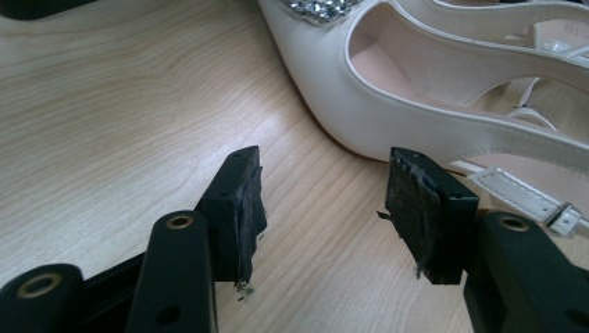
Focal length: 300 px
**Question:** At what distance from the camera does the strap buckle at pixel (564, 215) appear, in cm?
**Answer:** 10.4 centimeters

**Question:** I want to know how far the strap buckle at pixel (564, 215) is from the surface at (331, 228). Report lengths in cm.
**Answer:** 8.9 centimeters

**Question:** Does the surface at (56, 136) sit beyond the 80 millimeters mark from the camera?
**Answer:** Yes

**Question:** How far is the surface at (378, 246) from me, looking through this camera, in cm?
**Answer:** 15.4 centimeters

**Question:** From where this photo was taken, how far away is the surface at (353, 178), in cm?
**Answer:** 16.4 centimeters

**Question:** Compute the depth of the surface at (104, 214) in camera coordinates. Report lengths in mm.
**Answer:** 116 millimeters

